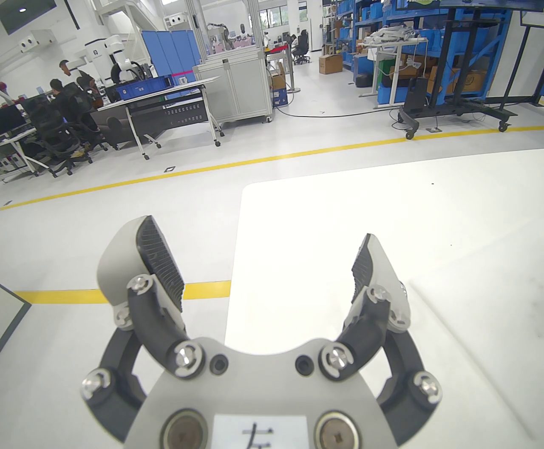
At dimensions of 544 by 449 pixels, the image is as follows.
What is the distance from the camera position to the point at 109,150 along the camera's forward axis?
3.447 metres

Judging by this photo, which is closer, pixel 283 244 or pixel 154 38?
pixel 283 244

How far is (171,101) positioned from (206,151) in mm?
711

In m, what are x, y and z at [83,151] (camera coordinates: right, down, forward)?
(-3.225, -1.313, 3.438)

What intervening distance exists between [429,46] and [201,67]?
9.298 feet

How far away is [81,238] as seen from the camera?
1728 millimetres

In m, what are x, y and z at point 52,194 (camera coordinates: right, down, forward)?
(-2.881, -0.418, 2.585)

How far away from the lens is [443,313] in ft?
0.795

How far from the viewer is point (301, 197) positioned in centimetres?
44.1

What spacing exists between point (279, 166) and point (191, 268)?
125.8cm

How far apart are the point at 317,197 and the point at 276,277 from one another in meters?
0.206

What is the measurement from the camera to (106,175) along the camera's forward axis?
268.0 centimetres

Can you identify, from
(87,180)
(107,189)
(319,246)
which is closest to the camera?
(319,246)

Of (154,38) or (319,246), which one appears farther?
(154,38)

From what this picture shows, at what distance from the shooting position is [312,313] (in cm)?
27.3

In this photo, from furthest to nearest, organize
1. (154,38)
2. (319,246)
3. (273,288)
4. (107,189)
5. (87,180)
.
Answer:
(154,38)
(87,180)
(107,189)
(319,246)
(273,288)

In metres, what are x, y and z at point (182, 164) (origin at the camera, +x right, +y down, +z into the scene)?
(-0.995, -0.737, 2.453)

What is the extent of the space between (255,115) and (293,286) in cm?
320.5

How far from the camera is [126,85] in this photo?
2.211 metres

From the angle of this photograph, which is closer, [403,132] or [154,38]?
[403,132]

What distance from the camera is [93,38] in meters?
4.822

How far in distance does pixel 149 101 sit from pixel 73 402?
2.915 m

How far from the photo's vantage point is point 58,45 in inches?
178.96
